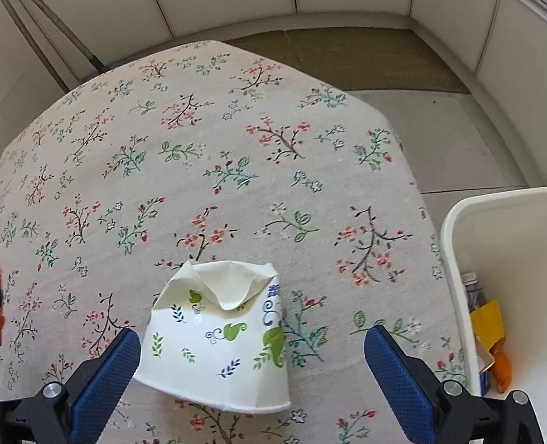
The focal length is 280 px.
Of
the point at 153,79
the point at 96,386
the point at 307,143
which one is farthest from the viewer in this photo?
the point at 153,79

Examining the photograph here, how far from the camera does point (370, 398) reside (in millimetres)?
134

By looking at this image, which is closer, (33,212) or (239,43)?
(33,212)

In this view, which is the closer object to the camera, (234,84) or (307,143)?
(307,143)

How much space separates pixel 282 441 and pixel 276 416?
0.057 feet

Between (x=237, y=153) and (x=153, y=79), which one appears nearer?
(x=237, y=153)

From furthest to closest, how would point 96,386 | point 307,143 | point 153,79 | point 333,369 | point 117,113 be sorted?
point 153,79 > point 117,113 > point 307,143 > point 333,369 > point 96,386

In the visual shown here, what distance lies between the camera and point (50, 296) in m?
0.188

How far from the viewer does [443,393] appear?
0.193 ft

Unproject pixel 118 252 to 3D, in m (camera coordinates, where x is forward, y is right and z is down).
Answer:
(0.197, -0.123, 0.022)

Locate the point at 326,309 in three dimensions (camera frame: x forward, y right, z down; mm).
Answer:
(162, 32, 52)

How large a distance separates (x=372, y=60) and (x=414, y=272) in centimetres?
75.1

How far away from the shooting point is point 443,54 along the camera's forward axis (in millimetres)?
658

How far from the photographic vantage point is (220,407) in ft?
0.349

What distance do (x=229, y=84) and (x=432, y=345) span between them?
0.981 ft

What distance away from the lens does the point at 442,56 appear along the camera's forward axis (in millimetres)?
671

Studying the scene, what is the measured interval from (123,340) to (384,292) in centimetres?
14.6

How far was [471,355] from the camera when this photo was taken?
13.0 cm

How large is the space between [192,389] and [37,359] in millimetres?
187

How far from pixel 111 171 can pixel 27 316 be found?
172 mm

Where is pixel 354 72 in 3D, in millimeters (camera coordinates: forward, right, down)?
(658, 222, -408)

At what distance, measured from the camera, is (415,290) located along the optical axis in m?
0.158

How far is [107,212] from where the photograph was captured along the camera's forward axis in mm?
217
